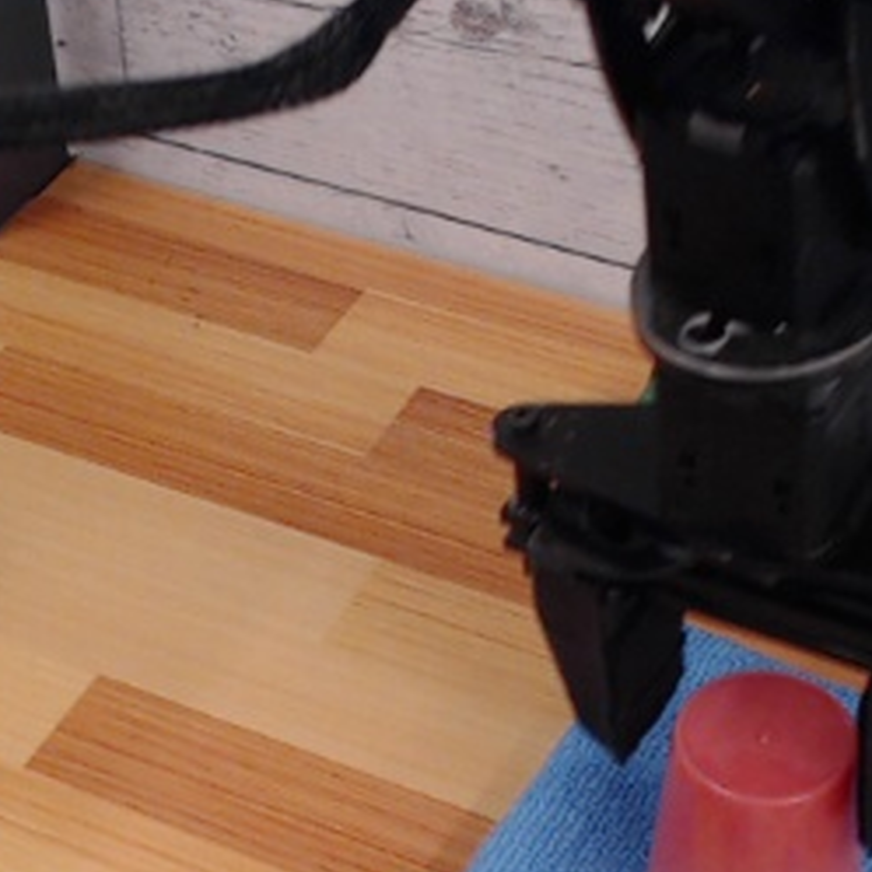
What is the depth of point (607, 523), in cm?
37.1
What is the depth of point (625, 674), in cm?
38.9
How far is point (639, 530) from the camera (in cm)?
37.4
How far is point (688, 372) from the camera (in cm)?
31.0
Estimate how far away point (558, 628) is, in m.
0.38
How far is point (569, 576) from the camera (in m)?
0.37
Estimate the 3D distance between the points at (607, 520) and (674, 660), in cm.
4.9
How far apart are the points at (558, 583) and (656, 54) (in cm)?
10.0
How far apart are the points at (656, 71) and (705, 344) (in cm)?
4.0
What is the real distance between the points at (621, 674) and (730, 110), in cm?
12.6
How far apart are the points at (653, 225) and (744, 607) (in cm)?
8.1
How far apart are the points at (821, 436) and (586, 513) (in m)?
0.06
